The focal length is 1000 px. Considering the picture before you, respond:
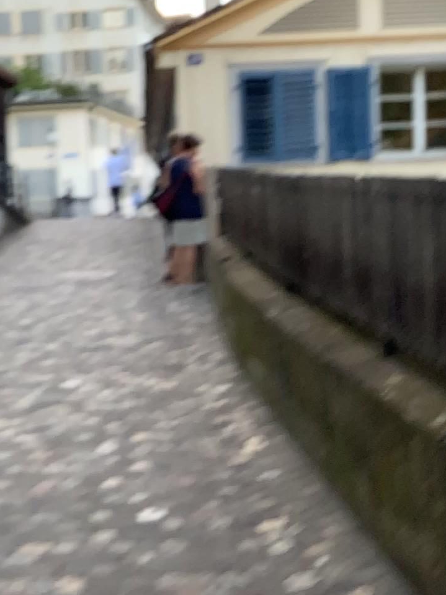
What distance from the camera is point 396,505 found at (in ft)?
10.6

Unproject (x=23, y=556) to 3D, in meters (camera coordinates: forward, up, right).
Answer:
(3.48, -0.89, -0.69)

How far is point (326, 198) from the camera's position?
173 inches

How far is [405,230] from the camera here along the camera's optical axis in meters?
3.39

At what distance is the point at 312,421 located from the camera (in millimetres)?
4511

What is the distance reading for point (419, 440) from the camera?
118 inches

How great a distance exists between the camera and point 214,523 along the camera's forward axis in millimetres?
3773

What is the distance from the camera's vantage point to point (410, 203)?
10.8ft

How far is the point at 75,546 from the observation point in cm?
356

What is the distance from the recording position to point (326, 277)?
4.62m
